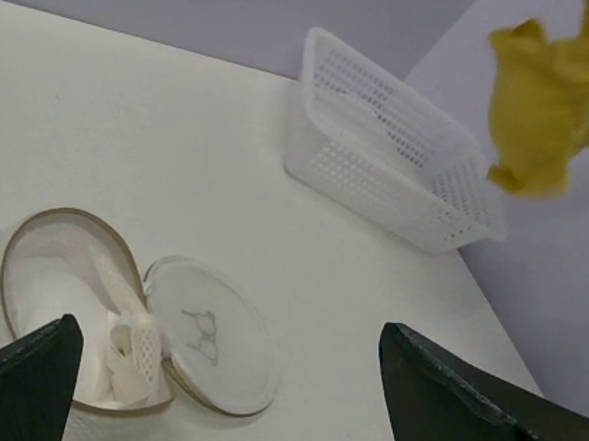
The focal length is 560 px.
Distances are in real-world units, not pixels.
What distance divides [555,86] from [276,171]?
1.130 feet

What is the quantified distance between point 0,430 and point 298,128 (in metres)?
0.63

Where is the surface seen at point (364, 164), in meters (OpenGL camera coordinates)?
(0.086, 0.068, -0.702)

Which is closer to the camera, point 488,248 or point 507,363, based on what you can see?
point 507,363

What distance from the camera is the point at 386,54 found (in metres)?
0.99

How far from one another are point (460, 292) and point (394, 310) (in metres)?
0.17

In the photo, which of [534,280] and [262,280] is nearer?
[262,280]

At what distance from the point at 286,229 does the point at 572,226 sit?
0.44 metres

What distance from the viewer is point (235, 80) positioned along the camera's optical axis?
32.31 inches

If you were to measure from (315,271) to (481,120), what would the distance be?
0.46m

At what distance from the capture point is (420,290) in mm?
774

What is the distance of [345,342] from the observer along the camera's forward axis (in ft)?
2.03

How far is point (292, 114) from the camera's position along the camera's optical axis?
2.573 ft

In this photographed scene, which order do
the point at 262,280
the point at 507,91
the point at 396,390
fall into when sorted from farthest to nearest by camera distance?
the point at 262,280 > the point at 507,91 > the point at 396,390

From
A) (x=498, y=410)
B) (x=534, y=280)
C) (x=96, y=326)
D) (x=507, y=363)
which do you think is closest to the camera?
(x=498, y=410)

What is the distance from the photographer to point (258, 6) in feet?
2.60

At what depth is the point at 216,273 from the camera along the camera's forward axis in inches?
22.11

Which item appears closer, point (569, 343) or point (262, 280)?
point (262, 280)

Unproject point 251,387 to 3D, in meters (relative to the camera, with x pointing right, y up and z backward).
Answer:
(-0.040, -0.153, -0.499)

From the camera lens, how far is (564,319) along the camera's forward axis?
836mm

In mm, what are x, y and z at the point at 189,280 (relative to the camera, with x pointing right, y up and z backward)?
(-101, -59, -532)

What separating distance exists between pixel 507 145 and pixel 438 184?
38.0cm

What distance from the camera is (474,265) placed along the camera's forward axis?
944 mm
